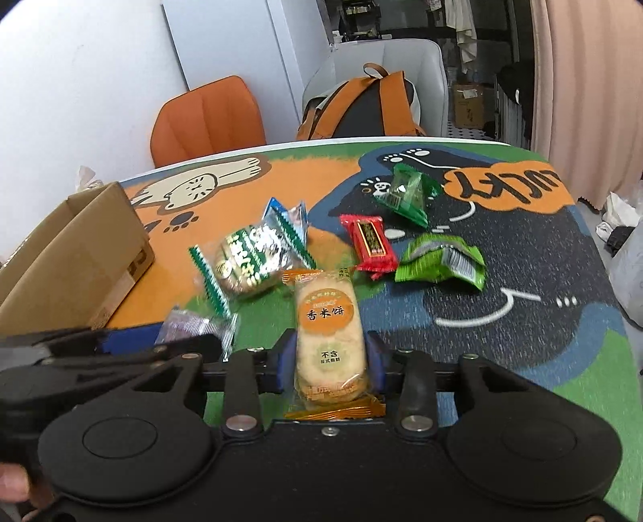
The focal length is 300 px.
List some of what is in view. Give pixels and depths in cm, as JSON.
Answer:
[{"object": "rice cracker pack", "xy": [330, 341], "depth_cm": 13.1}]

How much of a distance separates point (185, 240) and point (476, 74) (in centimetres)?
309.2

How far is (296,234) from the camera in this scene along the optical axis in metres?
0.229

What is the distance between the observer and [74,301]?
0.189 meters

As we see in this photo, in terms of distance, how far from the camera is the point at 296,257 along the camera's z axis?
22.2 centimetres

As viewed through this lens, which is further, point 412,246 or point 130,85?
point 130,85

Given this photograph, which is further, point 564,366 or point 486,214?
point 486,214

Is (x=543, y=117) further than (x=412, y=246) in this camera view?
Yes

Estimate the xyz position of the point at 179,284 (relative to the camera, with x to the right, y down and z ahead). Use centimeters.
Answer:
(-13.8, 1.8, 25.3)

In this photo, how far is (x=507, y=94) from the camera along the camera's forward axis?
1.180 meters

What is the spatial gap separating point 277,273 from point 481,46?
10.498ft

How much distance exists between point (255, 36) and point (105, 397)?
1205 mm

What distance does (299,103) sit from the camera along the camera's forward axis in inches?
39.95

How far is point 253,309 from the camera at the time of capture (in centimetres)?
21.1

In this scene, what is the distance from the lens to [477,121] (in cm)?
224.9

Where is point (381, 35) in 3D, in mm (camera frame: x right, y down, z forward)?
(506, -2248, 2287)

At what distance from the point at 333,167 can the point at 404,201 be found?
0.163 meters

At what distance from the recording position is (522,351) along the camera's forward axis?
141 mm
